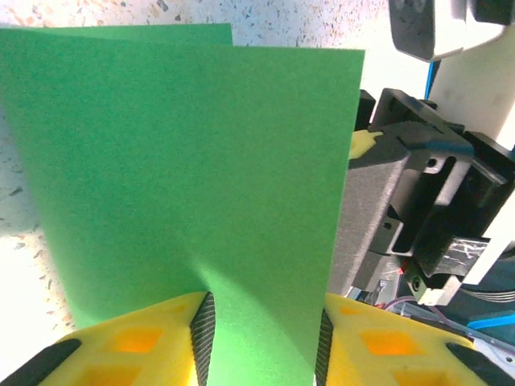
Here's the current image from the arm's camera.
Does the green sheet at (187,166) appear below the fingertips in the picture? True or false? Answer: False
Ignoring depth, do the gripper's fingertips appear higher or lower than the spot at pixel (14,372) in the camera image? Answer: Higher
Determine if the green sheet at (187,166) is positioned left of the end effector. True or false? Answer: True
